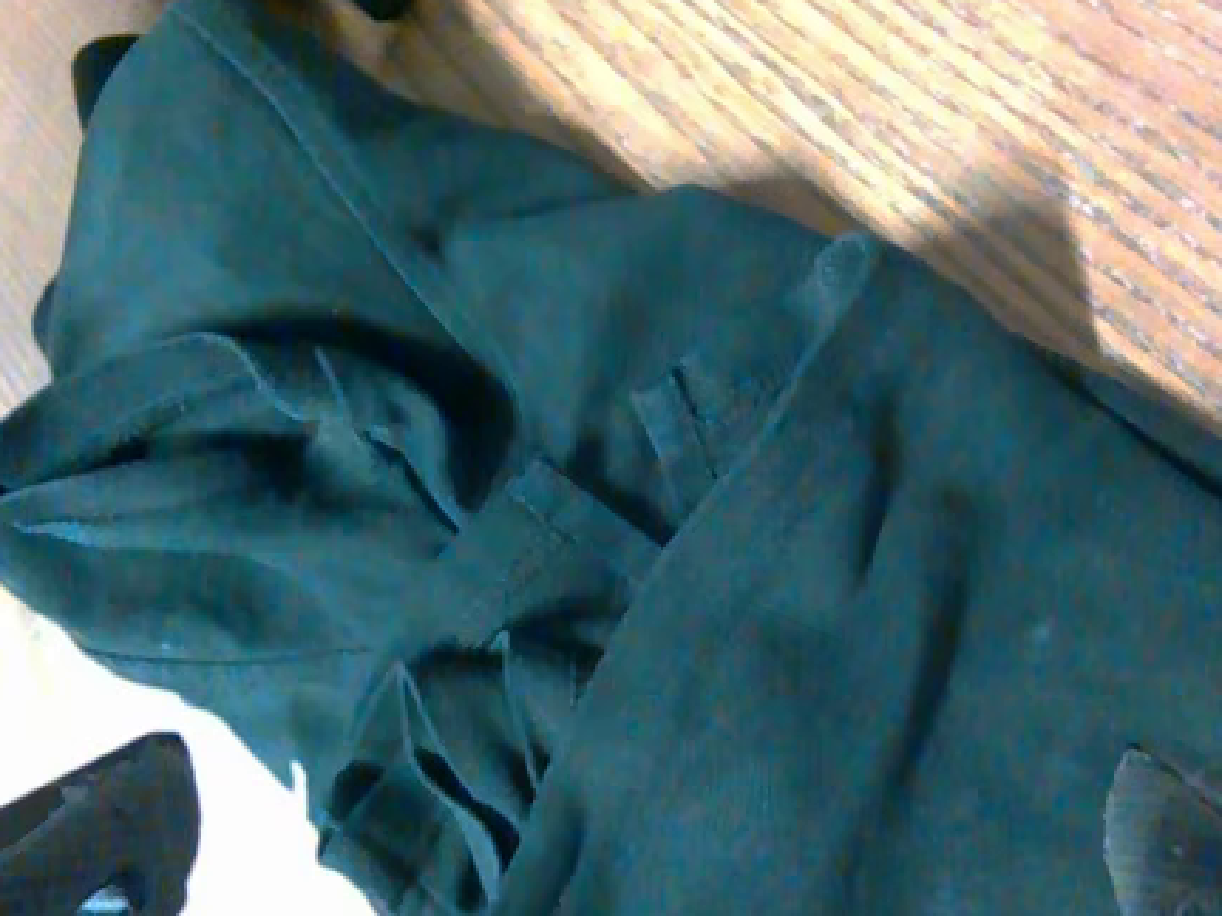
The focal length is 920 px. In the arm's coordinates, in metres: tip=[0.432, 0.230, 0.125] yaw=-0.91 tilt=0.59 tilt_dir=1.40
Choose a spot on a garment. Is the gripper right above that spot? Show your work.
Garment: at (537, 475)
Spot straight below the gripper: (869, 635)
Error right in the image ≈ -0.072 m
Error up in the image ≈ 0.034 m
Image right, in the arm's axes = (cos(yaw), sin(yaw)) = (cos(-0.91), sin(-0.91)) = (0.614, -0.790)
Image up, in the arm's axes = (-sin(yaw), cos(yaw)) = (0.790, 0.614)
Move = error right · image right + error up · image up = -0.072 · (0.614, -0.790) + 0.034 · (0.790, 0.614) = (-0.017, 0.078) m
Goal = tip + move = (0.432, 0.230) + (-0.017, 0.078) = (0.415, 0.308) m
Distance to move = √((-0.017)² + 0.078²) = 0.080 m
Lined up (within 0.02 m)? 0.080 ≥ 0.02, so no
